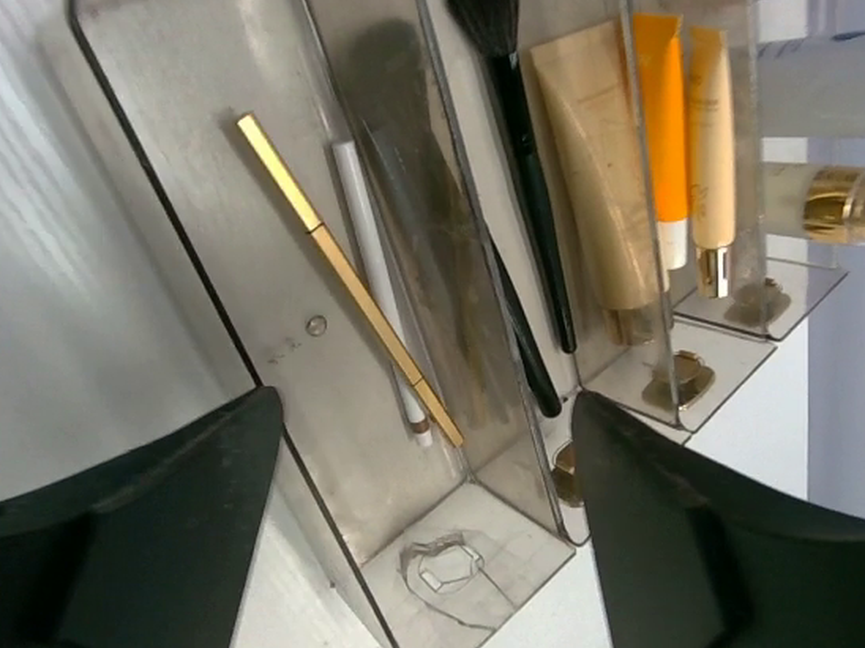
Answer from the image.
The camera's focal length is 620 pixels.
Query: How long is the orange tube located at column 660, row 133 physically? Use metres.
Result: 0.11 metres.
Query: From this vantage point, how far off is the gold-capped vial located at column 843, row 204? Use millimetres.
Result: 277 millimetres.
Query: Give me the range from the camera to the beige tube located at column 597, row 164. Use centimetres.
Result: 26 centimetres.
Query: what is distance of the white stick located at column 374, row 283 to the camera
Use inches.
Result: 9 inches.
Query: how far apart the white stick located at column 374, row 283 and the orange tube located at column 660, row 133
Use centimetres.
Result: 14 centimetres.
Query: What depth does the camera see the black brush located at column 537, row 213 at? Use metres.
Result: 0.26 metres.
